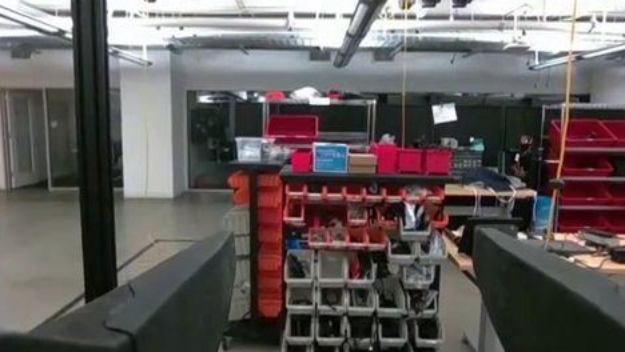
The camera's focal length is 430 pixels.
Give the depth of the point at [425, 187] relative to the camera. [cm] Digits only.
221.2
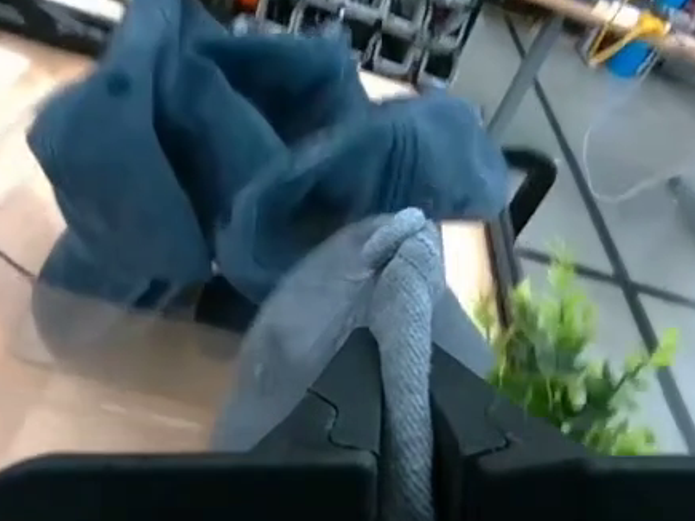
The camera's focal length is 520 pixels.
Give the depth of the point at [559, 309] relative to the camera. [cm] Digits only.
22.6
